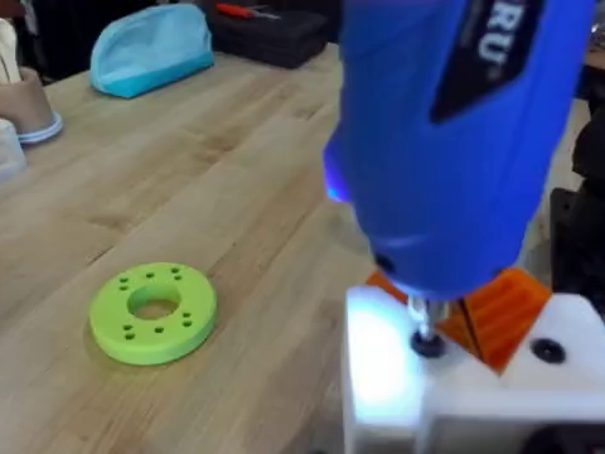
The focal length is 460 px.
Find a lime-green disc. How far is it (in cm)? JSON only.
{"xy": [141, 341], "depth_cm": 31.1}
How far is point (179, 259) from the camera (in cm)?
40.6
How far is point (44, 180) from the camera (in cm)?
47.5
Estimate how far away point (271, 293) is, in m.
0.385
